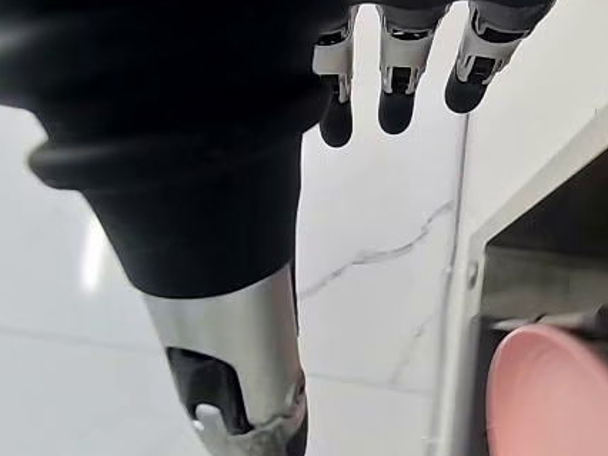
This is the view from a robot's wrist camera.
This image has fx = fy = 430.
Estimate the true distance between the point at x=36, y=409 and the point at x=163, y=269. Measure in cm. Approx. 47.1 centimetres.
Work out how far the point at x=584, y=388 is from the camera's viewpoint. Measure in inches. Approx. 8.3 inches.
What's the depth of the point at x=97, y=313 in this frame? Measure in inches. Approx. 17.9 inches.
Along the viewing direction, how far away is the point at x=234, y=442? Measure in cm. Approx. 7.5 centimetres.
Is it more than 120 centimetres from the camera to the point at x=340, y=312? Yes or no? No.
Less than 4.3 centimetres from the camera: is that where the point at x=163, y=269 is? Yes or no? No.
